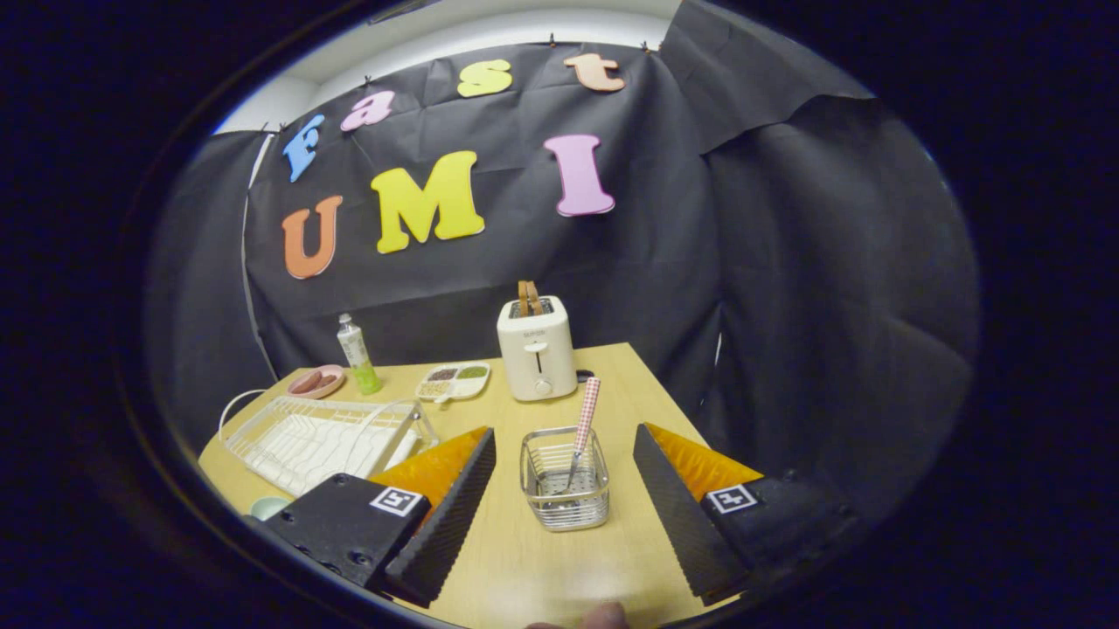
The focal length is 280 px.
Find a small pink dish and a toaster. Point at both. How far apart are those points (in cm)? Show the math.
Small pink dish: at (332, 369), depth: about 63.5 cm
Toaster: at (534, 335), depth: about 44.9 cm
Gap in the image plane: about 70.1 cm
Depth gap = 63.5 - 44.9 = 18.6 cm
Straight-line distance = sqrt(gap in the image plane^2 + depth gap^2) = sqrt(70.1^2 + 18.6^2) = 72.5 cm
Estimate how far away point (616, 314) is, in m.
0.821
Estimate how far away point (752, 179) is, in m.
0.502
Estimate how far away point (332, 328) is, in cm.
72.2
